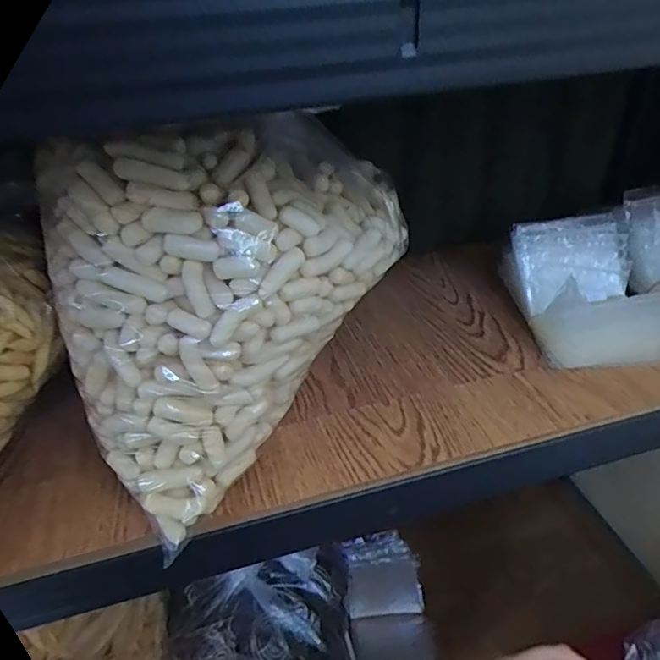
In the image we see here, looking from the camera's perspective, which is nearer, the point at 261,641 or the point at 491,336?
the point at 491,336

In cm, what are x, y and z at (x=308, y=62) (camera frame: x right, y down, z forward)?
(-0.8, -9.5, 17.6)

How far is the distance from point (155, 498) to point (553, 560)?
732 millimetres

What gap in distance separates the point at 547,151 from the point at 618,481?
595 millimetres

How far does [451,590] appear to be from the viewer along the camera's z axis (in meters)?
0.75

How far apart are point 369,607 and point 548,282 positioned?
0.53m

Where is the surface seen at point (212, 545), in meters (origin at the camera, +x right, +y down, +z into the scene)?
(-0.079, 0.144, 0.331)

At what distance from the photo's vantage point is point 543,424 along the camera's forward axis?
0.38 metres

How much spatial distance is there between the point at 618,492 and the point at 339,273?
0.77m

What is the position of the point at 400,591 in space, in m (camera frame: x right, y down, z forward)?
(0.103, 0.382, 0.724)

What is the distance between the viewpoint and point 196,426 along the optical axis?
12.29 inches

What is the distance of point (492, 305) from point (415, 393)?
0.16m

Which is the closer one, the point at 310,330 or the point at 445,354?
the point at 310,330

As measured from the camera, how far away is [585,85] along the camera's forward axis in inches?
20.84

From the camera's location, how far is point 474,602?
75.0cm

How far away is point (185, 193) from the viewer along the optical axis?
279 millimetres

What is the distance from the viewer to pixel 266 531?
1.119 feet

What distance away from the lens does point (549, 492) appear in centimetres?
87.5

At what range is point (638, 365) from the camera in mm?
417

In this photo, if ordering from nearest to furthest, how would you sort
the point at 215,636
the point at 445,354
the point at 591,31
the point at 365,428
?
1. the point at 591,31
2. the point at 365,428
3. the point at 445,354
4. the point at 215,636

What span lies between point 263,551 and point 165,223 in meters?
0.23

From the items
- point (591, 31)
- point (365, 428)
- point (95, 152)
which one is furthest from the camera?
point (365, 428)

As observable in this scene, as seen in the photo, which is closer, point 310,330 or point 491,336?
point 310,330
